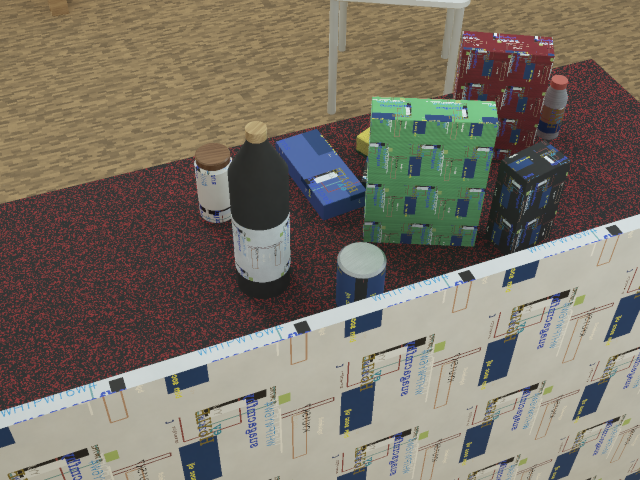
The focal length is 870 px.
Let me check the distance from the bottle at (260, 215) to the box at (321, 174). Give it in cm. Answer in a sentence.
distance from the bottle at (260, 215) to the box at (321, 174) is roughly 31 centimeters

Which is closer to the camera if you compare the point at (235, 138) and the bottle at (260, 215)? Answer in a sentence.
Looking at the point at (235, 138) and the bottle at (260, 215), the camera sits closer to the bottle at (260, 215).

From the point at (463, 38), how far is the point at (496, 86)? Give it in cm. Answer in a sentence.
Measured in 3D, the distance from the point at (463, 38) to the point at (496, 86) is 10 centimeters.

